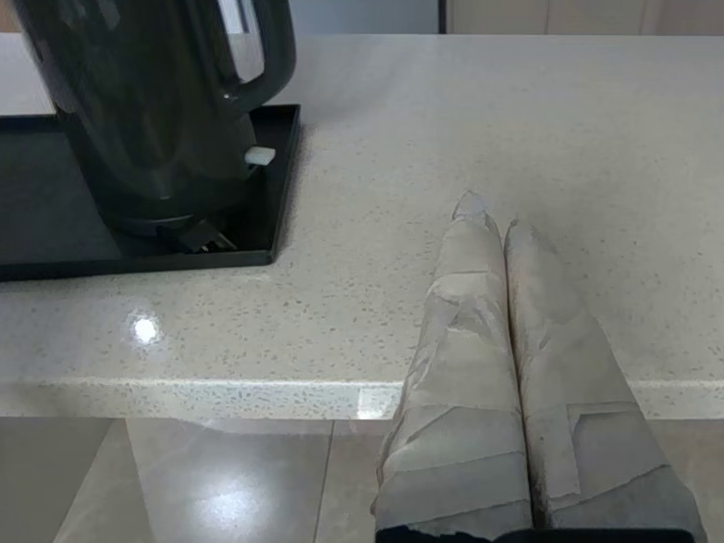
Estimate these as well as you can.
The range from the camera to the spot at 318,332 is 39.3 centimeters.
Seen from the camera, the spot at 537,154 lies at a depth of 53.2 centimeters.
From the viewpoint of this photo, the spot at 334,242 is 45.7 centimeters away.
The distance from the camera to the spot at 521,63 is 68.0 centimeters.
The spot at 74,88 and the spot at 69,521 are 113.6 centimeters apart.
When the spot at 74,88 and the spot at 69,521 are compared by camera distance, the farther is the spot at 69,521.
